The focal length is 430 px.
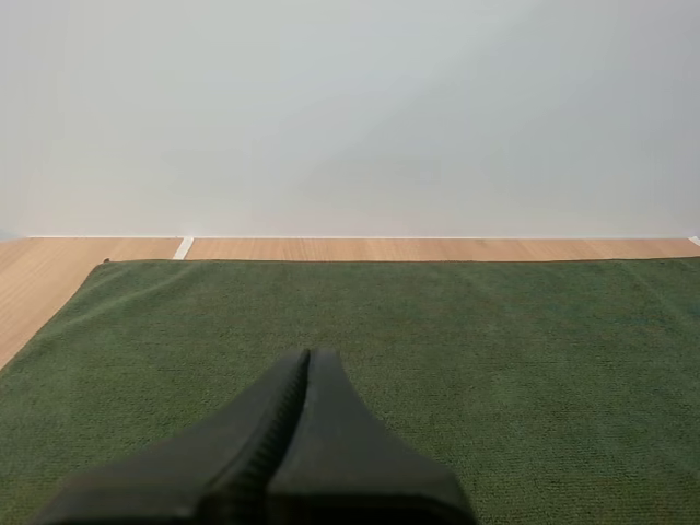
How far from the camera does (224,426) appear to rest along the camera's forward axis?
69mm

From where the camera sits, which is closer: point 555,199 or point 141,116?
point 141,116

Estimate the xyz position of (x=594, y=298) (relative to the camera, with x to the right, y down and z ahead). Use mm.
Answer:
(225, 37, 402)

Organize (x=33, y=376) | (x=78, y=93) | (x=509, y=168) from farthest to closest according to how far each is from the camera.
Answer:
(x=509, y=168), (x=78, y=93), (x=33, y=376)

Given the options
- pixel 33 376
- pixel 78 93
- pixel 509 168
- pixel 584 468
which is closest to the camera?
pixel 584 468

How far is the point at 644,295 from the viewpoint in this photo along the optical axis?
0.407 meters

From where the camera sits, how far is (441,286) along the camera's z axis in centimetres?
41.1

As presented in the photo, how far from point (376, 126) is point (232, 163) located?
155 millimetres

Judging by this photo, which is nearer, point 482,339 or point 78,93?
point 482,339

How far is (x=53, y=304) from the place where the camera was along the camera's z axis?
36.9cm

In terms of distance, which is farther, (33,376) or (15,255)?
(15,255)

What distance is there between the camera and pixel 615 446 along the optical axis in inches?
10.29

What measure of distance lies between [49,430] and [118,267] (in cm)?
19.3

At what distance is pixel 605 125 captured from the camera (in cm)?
44.7

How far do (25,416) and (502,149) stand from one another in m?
0.465

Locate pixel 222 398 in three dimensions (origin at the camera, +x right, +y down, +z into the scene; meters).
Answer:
(-0.090, 0.093, 0.282)

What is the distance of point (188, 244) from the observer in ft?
1.541

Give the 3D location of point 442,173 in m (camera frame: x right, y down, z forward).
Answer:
(0.093, -0.094, 0.465)

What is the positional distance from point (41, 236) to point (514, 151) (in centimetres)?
53.3

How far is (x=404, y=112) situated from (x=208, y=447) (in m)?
0.414

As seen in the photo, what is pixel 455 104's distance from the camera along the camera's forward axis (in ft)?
1.404

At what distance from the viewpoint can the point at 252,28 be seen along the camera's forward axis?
1.252 ft

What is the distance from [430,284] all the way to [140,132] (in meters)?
0.325
